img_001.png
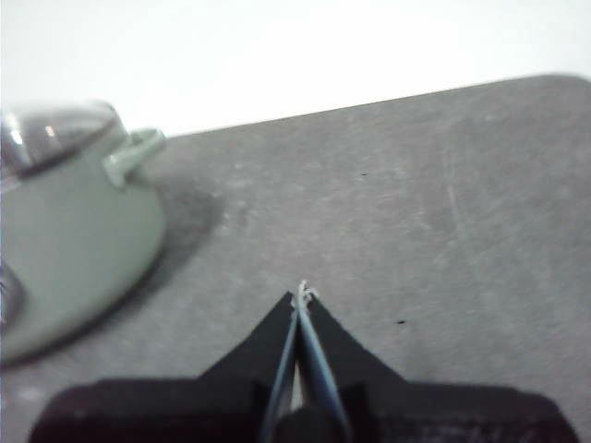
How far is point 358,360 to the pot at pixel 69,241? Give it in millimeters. about 279mm
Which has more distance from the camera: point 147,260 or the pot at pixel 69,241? point 147,260
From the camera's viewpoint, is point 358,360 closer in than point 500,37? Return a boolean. true
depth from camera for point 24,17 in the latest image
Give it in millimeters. about 667mm
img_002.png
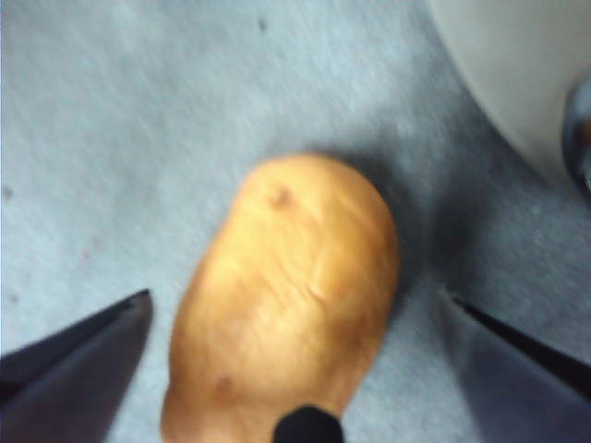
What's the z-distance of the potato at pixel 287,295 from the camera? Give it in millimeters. about 101mm
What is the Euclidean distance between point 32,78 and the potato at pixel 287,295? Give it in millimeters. about 148mm
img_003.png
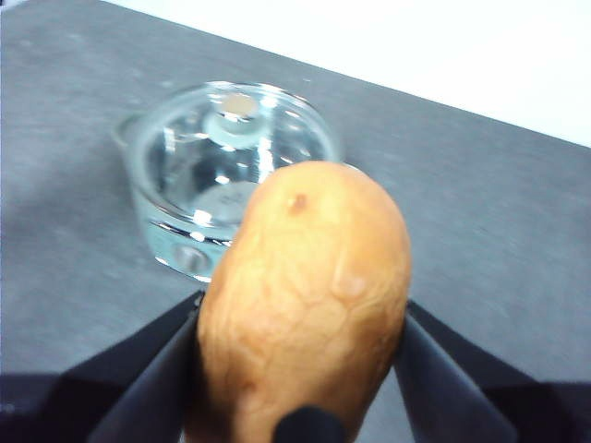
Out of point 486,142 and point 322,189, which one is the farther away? point 486,142
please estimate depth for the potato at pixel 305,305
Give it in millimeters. about 85mm
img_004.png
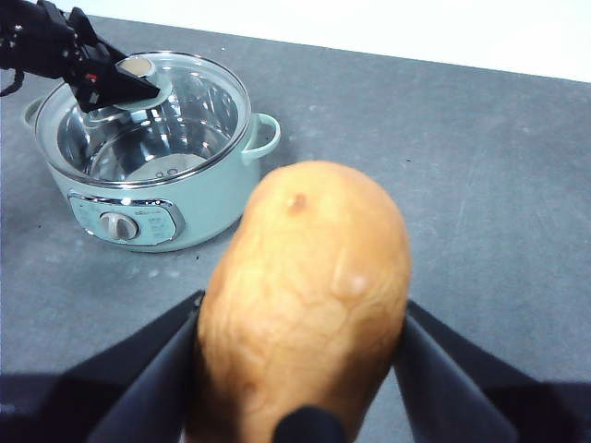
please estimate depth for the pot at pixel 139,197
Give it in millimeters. about 428mm
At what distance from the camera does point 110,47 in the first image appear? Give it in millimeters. about 700mm
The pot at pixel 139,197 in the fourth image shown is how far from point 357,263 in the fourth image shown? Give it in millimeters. about 385mm
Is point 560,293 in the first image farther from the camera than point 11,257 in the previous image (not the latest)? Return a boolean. false
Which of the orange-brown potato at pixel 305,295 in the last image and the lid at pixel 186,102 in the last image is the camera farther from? the lid
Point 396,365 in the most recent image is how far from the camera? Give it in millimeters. about 122mm
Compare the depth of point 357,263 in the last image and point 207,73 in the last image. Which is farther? point 207,73 in the last image
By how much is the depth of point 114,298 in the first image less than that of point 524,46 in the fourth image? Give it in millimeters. 437mm
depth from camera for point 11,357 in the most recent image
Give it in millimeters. about 441mm
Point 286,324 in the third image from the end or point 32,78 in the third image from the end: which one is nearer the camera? point 286,324 in the third image from the end
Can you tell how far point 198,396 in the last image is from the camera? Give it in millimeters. about 100mm
